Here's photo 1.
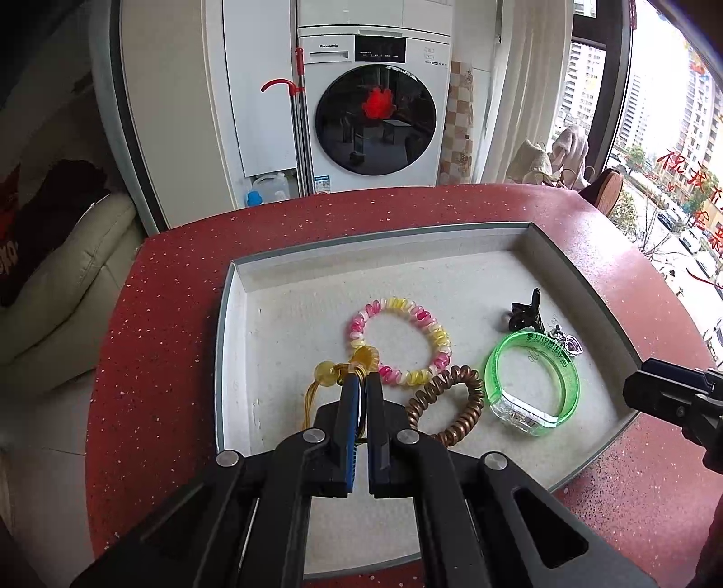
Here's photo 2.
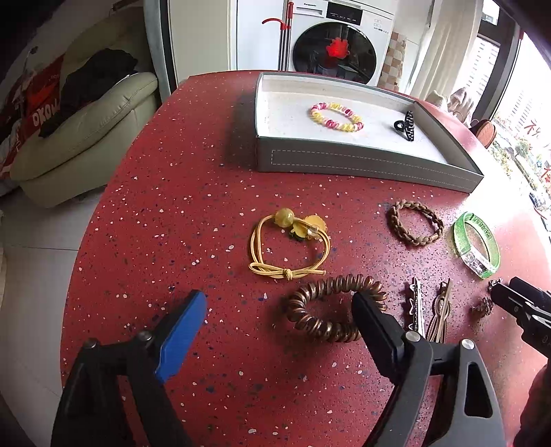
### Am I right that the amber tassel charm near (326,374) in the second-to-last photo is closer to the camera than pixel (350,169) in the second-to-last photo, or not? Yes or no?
Yes.

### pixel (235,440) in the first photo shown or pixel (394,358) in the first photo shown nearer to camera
Pixel (235,440) in the first photo shown.

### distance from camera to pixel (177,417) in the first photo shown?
153 mm.

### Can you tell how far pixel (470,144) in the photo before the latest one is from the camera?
1103 mm.

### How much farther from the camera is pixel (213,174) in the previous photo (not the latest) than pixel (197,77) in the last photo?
330 mm.

